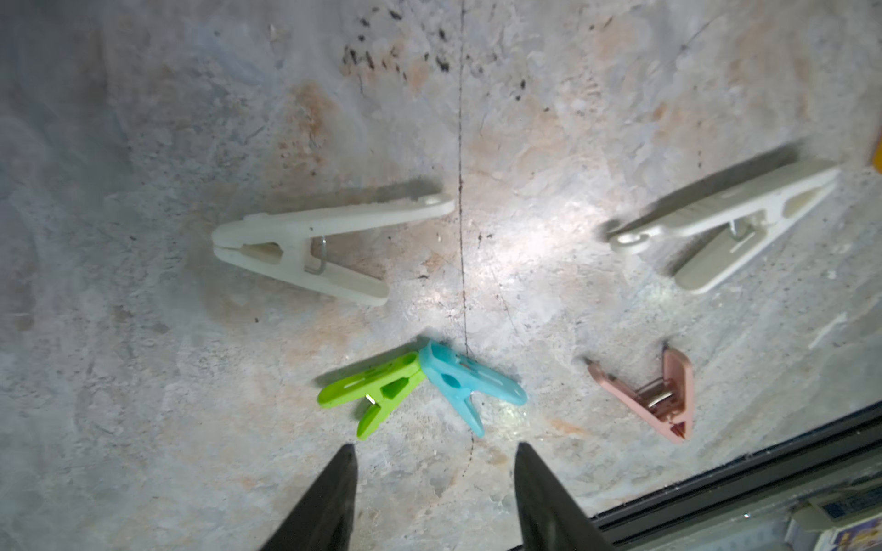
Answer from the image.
Q1. If a sideways scanning beam hits the red clothespin at (663, 402) after the blue clothespin at (460, 377), is it travelling toward the right or left? Format: JSON
A1. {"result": "right"}

Q2. Would turning the camera right swing it away from or toward the red clothespin at (663, 402)? Format: JSON
A2. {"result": "toward"}

